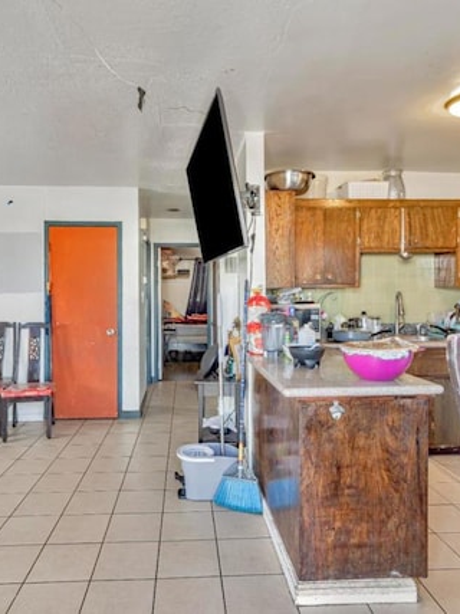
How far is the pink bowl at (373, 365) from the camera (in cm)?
191.2
